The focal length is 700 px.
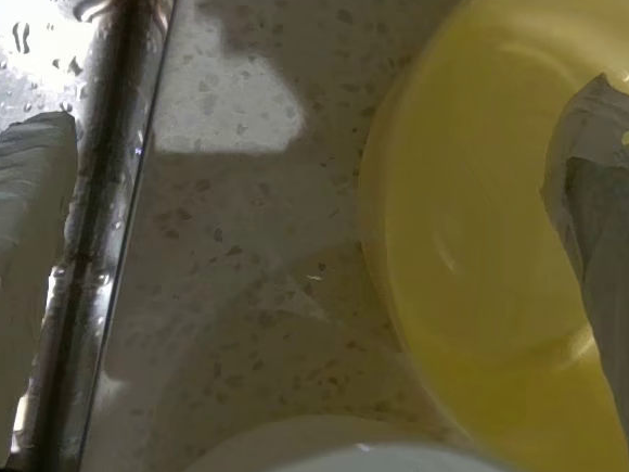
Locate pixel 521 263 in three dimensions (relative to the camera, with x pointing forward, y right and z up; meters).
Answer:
(0.204, 0.058, -0.007)

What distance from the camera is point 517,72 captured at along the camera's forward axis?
7.64 inches

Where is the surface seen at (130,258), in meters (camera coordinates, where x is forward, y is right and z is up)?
(0.173, -0.046, -0.006)

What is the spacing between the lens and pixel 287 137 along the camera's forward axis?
18.0cm

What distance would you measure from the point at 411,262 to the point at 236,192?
5.1 centimetres

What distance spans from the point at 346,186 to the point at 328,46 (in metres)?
0.037

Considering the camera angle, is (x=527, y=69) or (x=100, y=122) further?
(x=100, y=122)

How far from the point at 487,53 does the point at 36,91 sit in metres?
0.256

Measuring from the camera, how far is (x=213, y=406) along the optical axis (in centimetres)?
18.3

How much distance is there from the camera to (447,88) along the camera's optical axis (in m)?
0.190

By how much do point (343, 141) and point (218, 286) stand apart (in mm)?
50

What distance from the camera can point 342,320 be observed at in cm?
19.0

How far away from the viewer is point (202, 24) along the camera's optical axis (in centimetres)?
17.0

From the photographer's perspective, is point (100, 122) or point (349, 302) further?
point (100, 122)

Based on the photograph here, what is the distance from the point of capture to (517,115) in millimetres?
197

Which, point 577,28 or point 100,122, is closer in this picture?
point 577,28

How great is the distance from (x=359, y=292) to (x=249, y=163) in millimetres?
46

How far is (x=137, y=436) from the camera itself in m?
0.178

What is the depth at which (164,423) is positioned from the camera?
180mm

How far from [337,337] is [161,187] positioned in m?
0.062

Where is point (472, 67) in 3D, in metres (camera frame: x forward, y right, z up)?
(0.190, 0.042, 0.046)
